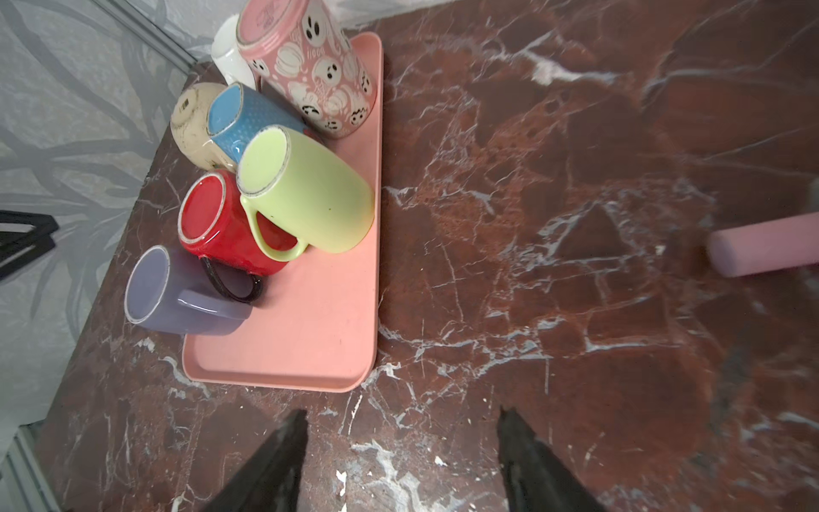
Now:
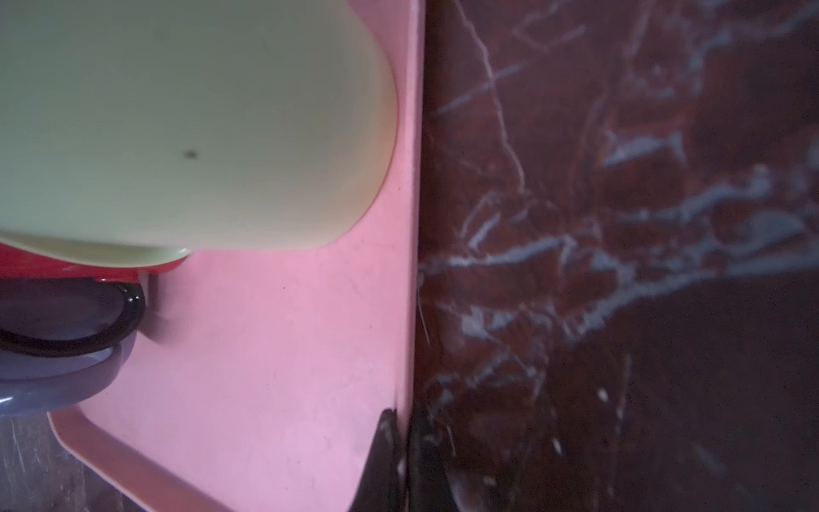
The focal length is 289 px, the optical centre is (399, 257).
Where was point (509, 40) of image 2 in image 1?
[461, 269]
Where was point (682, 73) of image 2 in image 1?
[508, 293]
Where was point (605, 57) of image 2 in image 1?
[488, 283]
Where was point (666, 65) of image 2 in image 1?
[504, 290]
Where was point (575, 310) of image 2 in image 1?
[477, 367]
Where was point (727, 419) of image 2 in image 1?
[519, 408]
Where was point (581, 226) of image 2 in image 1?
[480, 337]
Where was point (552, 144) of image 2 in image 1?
[472, 307]
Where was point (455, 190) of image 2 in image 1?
[439, 317]
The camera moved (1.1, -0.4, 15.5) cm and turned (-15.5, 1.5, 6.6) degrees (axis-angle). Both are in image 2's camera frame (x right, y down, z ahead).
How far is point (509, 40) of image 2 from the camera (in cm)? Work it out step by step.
In image 1: (461, 269)
Lens distortion: small, but non-square pixels can throw off triangulation
Depth ≈ 8.3 cm
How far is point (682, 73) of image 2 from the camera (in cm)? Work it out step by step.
In image 1: (508, 293)
Lens distortion: small, but non-square pixels can throw off triangulation
Depth ≈ 6.8 cm
